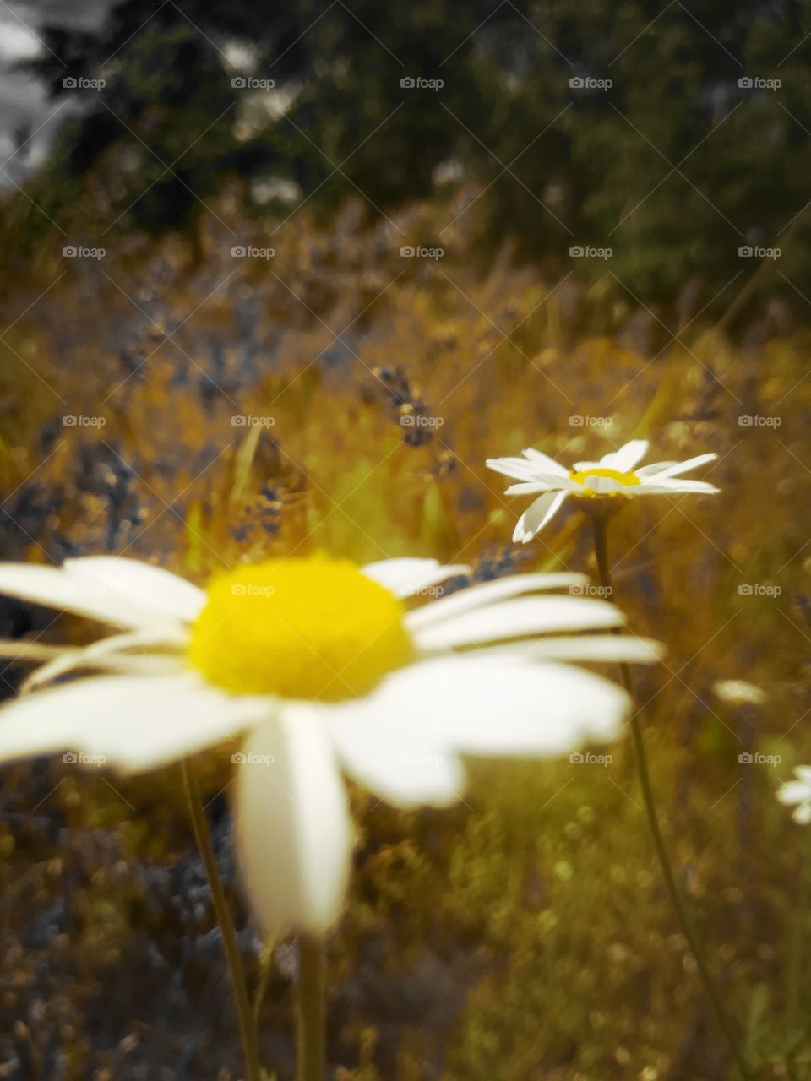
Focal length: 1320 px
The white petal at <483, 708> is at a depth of 0.076 m.
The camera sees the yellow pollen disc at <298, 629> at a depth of 0.083 m.
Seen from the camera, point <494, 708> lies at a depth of 0.076 m.
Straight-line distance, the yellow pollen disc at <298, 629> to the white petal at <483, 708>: 0.014 m.
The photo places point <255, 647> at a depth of 0.082 m.
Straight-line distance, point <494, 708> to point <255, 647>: 0.016 m.
